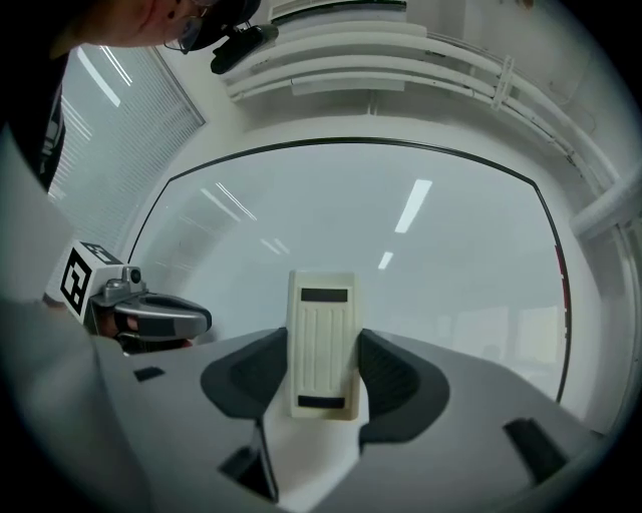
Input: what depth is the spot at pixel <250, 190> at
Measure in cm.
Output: 26.4 cm.
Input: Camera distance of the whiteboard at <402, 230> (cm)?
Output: 17.6 cm.
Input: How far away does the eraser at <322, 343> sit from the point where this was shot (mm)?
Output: 92 mm.
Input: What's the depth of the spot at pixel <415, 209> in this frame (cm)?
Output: 18.2 cm.
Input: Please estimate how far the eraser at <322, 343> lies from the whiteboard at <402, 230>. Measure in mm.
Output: 158 mm.
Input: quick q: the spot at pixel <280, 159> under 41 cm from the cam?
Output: Yes.
